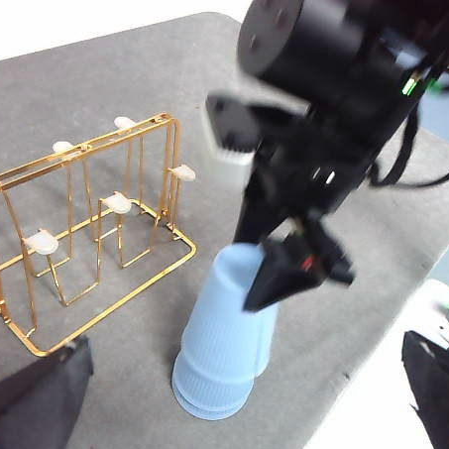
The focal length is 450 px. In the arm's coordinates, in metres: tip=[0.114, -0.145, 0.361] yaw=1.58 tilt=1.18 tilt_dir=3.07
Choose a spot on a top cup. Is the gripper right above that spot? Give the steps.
Top cup: pixel (238, 296)
Going straight down, the gripper lands: below the image
Gap right in the image ≈ 0.019 m
Gap up in the image ≈ 0.150 m
Image right, in the arm's axes = (cos(yaw), sin(yaw)) = (cos(1.58), sin(1.58)) = (-0.009, 1.000)
Image up, in the arm's axes = (-sin(yaw), cos(yaw)) = (-1.000, -0.009)
Move = gap right · image right + gap up · image up = 0.019 · (-0.009, 1.000) + 0.150 · (-1.000, -0.009) = (-0.150, 0.018) m
Goal = tip + move = (0.114, -0.145) + (-0.150, 0.018) = (-0.036, -0.127) m
Distance to move = √((-0.150)² + 0.018²) = 0.151 m
Lined up (within 0.02 m)? 0.151 ≥ 0.02, so no
